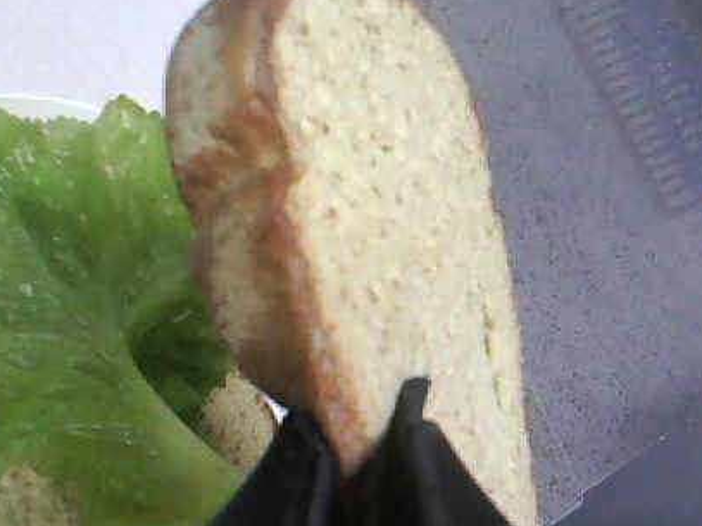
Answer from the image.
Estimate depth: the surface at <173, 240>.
About 10.3 inches.

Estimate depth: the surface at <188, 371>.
About 10.3 inches.

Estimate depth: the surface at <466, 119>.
About 6.2 inches.

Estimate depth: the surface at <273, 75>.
About 4.4 inches.

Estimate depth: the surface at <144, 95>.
About 13.0 inches.

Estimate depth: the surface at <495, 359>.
About 6.1 inches.

